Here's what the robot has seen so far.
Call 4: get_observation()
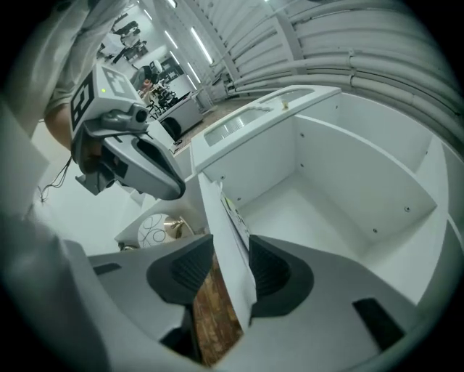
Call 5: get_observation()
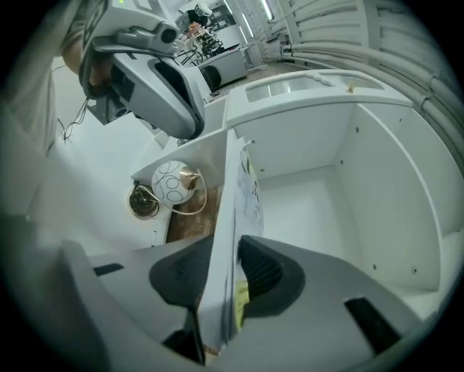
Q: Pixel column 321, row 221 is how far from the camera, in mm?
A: 264 millimeters from the camera.
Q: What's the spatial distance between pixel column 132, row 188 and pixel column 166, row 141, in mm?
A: Best guess: 316 millimeters.
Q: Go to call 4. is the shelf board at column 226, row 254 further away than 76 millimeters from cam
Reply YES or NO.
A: YES
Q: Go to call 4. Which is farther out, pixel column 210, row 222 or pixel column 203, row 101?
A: pixel column 203, row 101
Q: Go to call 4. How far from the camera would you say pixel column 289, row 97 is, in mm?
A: 353 millimeters.
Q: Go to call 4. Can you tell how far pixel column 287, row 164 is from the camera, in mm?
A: The depth is 377 millimeters.
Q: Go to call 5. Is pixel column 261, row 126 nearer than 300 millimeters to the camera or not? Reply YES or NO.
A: YES
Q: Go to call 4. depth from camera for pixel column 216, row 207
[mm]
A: About 184 millimeters from the camera.
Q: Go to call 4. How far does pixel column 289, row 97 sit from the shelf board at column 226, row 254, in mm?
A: My estimate is 559 millimeters.
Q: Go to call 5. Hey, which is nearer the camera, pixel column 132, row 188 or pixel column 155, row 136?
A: Pixel column 132, row 188, I think.
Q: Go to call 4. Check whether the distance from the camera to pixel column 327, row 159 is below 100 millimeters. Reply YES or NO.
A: NO
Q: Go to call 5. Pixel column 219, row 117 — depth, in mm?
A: I'd say 457 millimeters.
